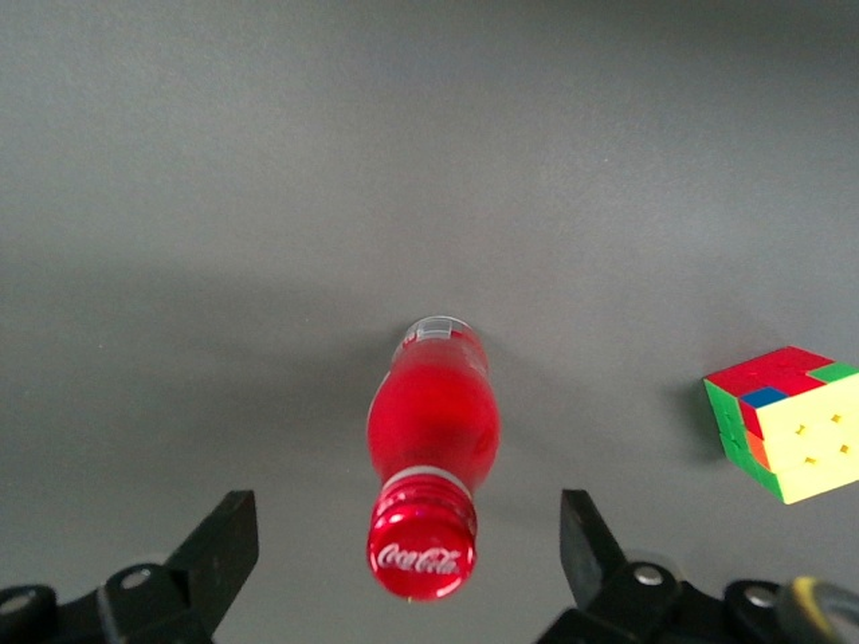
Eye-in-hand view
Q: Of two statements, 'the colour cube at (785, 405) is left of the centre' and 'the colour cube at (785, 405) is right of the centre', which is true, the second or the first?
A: The second
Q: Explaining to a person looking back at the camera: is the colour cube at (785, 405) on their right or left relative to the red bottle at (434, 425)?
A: Left
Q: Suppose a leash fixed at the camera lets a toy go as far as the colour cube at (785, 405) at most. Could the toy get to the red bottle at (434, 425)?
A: Yes
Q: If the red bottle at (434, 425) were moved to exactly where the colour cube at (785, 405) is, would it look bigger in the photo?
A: No
